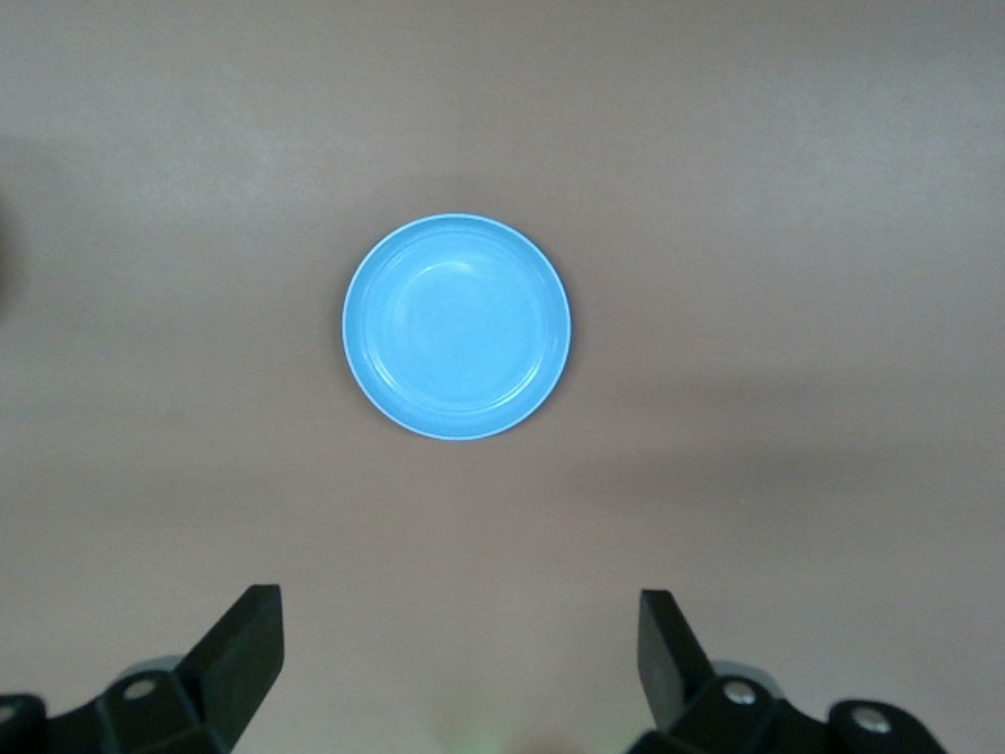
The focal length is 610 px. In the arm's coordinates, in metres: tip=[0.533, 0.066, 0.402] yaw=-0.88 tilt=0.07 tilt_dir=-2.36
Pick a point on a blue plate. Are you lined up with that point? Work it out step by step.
Blue plate: at (456, 314)
Where the gripper would land: (486, 362)
Offset right in the image ≈ -0.026 m
Offset up in the image ≈ 0.044 m
Image right, in the arm's axes = (cos(yaw), sin(yaw)) = (cos(-0.88), sin(-0.88)) = (0.637, -0.771)
Image up, in the arm's axes = (-sin(yaw), cos(yaw)) = (0.771, 0.637)
Move = offset right × image right + offset up × image up = -0.026 × (0.637, -0.771) + 0.044 × (0.771, 0.637) = (0.017, 0.048) m
Target = tip + move = (0.533, 0.066) + (0.017, 0.048) = (0.550, 0.114) m
Length of the move = √(0.017² + 0.048²) = 0.051 m
Lined up (within 0.02 m)? 0.051 ≥ 0.02, so no
